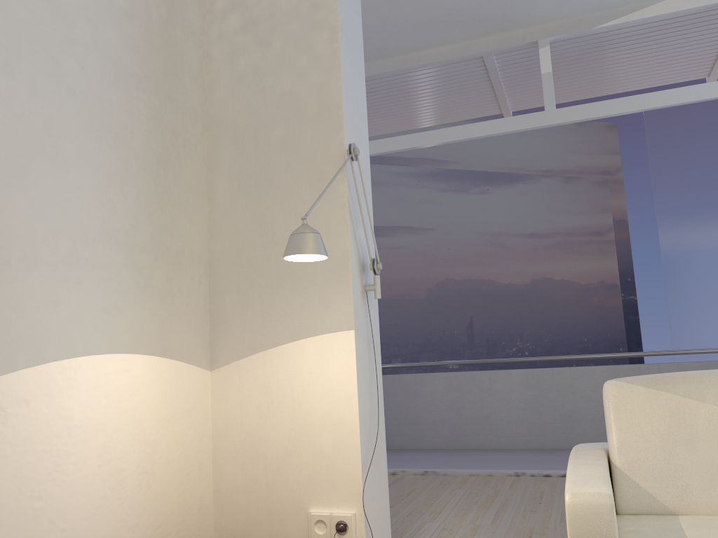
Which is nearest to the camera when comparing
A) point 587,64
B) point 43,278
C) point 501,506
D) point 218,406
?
point 43,278

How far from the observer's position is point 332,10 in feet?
9.34

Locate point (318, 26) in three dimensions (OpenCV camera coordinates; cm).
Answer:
(-19, -111, 286)

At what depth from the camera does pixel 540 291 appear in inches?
420

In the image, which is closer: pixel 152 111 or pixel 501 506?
pixel 152 111

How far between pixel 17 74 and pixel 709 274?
4.48m

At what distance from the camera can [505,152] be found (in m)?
11.4

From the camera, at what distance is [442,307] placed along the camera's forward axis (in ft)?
32.7

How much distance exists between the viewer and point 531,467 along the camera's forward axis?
4.92 metres

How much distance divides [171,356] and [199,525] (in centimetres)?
74

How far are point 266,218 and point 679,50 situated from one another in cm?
452

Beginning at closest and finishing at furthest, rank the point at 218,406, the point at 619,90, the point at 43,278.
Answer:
the point at 43,278
the point at 218,406
the point at 619,90

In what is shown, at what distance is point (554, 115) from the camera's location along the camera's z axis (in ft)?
16.4

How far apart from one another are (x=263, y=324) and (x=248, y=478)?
2.21 ft

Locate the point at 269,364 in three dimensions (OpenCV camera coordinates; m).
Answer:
(-0.40, 0.42, 2.75)

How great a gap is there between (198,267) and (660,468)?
79.9 inches

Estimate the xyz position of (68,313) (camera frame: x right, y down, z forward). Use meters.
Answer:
(-0.98, 0.15, 2.09)

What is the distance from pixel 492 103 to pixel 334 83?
4.02 metres

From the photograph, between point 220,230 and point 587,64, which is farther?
point 587,64

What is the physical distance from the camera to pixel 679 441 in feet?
7.19

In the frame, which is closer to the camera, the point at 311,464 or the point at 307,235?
the point at 307,235

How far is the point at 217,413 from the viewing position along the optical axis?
2809 millimetres

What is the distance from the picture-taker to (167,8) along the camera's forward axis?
280 centimetres
